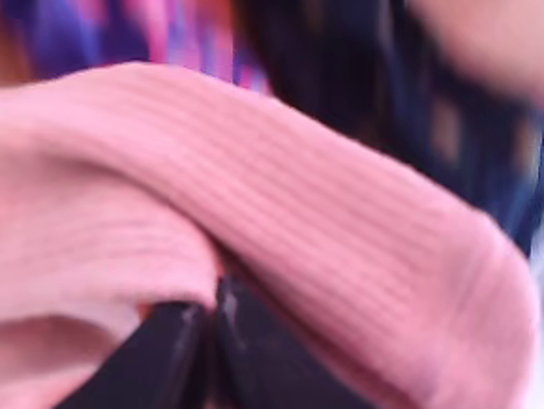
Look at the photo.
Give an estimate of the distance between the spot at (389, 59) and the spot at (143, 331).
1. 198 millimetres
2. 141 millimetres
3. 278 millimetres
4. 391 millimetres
3
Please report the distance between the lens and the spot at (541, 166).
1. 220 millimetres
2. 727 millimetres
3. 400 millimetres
3
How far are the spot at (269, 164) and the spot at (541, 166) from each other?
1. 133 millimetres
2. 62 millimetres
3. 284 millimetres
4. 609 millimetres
3
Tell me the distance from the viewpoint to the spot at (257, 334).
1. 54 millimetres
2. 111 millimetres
2
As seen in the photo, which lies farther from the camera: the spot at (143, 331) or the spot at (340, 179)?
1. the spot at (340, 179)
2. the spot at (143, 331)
1
